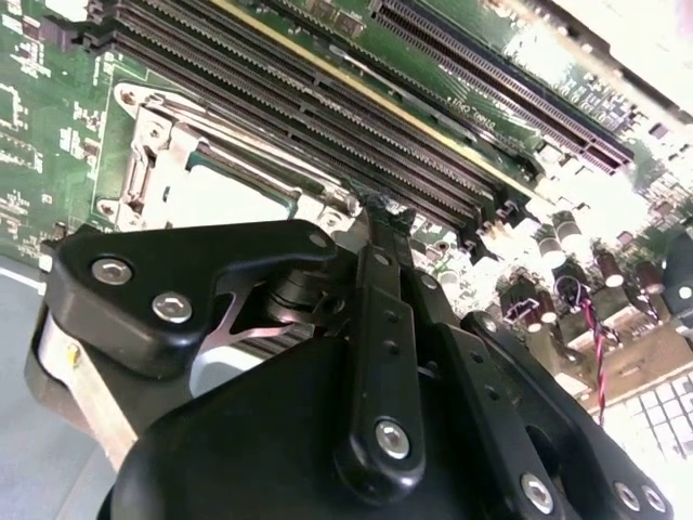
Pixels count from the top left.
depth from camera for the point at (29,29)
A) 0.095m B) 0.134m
B)
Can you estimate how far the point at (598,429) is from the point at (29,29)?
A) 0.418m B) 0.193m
B)
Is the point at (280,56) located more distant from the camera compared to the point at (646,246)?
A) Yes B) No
B)
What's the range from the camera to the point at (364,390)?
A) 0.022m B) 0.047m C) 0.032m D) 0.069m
D)
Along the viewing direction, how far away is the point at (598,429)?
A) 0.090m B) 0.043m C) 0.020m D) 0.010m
A)
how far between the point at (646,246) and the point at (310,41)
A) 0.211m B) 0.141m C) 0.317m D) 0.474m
B)
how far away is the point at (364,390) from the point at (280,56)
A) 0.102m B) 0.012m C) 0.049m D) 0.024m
A)
